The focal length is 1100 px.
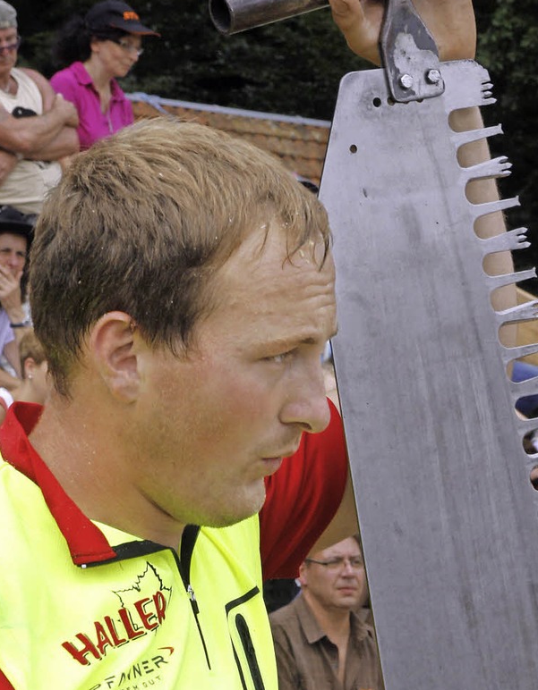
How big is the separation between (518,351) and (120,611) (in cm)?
74

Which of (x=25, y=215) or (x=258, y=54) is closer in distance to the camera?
(x=25, y=215)

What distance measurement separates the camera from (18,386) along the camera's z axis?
15.5 feet

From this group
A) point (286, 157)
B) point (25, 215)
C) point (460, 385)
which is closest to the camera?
point (460, 385)

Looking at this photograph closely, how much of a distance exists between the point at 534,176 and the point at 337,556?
4750 millimetres

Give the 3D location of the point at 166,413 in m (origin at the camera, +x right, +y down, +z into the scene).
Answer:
(-0.14, 0.09, 1.48)

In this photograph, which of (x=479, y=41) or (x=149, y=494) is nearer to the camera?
(x=149, y=494)

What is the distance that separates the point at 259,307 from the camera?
1463mm

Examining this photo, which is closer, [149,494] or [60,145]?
[149,494]

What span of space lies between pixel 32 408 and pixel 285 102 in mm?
8518

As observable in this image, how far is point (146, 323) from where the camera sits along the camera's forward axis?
1.45 metres

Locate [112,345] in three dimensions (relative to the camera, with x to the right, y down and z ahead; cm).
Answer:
(-21, 0, 147)

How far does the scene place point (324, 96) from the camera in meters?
9.79

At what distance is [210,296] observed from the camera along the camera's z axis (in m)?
1.45

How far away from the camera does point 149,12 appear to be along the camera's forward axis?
9964 millimetres

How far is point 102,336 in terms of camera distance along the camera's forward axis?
4.82 feet

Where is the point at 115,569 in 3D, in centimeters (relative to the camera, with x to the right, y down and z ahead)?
(-21, 31, 153)

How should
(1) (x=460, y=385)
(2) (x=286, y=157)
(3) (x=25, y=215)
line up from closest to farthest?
(1) (x=460, y=385)
(3) (x=25, y=215)
(2) (x=286, y=157)

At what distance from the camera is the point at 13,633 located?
4.49ft

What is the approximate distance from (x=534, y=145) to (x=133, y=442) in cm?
726

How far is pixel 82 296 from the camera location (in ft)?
4.83

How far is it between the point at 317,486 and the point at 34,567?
676 mm

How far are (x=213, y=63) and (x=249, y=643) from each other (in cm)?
899
